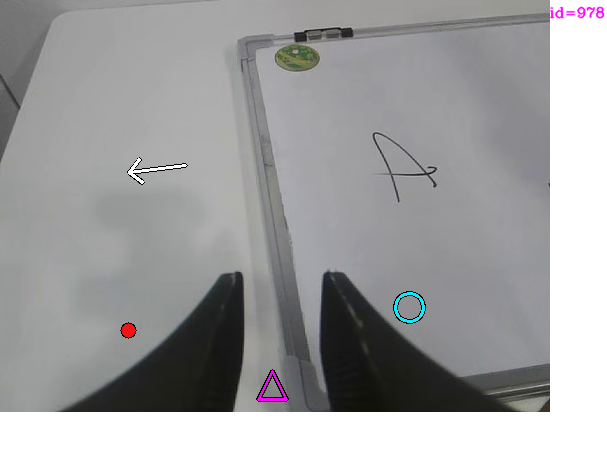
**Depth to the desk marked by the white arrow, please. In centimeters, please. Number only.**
42.0

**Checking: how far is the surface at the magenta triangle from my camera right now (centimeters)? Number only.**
29.8

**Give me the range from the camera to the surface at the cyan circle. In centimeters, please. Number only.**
33.4

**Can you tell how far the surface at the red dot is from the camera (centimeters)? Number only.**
32.1

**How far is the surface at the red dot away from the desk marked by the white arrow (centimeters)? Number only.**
16.2

